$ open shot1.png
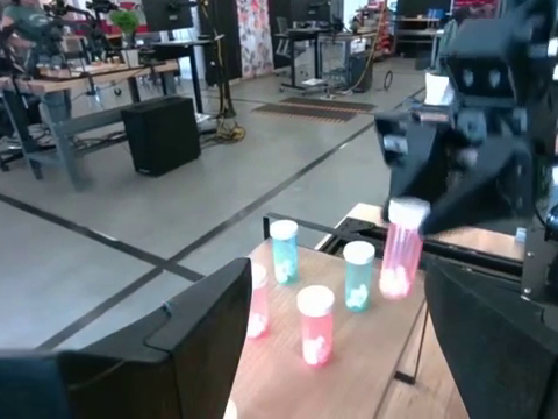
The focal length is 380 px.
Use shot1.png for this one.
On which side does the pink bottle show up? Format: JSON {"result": "right"}
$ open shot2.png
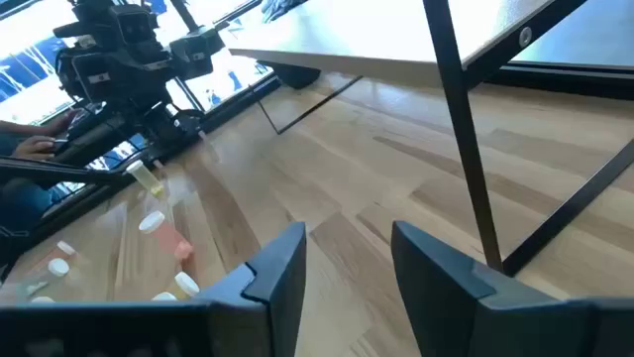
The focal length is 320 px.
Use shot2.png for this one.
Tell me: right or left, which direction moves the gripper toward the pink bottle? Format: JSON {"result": "left"}
